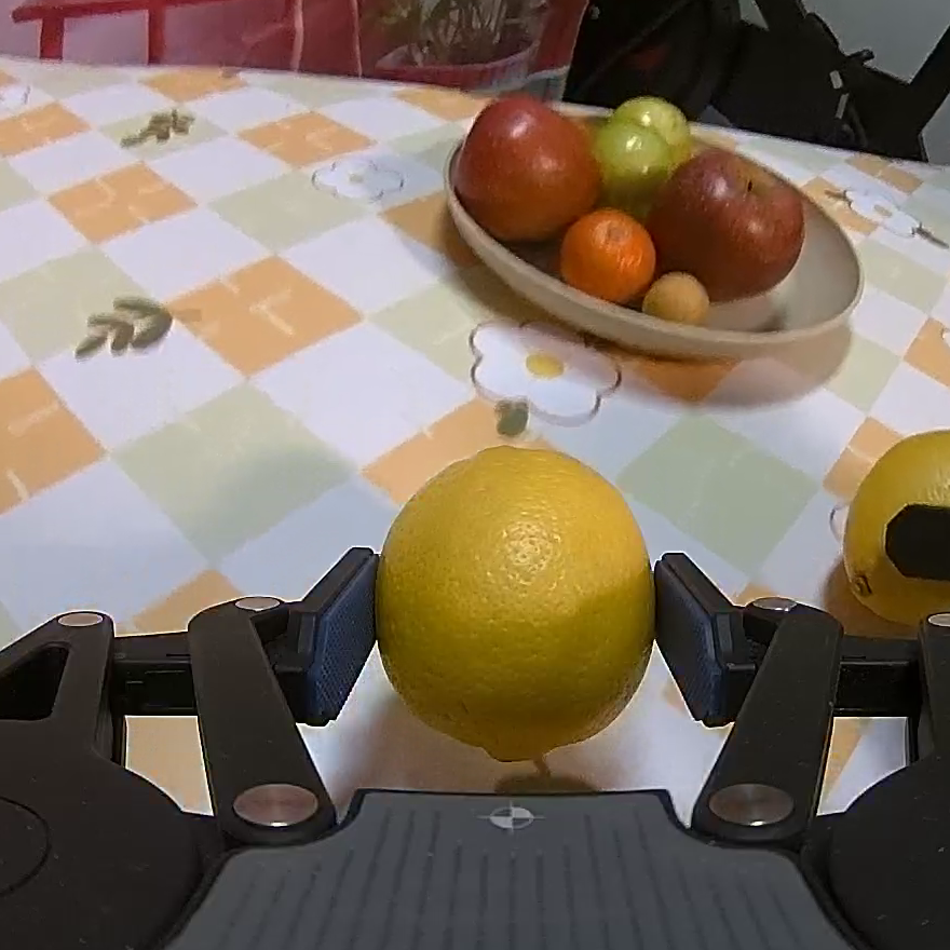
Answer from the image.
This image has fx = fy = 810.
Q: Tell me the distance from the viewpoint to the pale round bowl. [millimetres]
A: 351 mm
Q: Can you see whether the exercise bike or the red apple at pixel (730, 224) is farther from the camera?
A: the exercise bike
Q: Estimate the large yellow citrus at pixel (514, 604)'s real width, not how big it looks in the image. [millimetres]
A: 48 mm
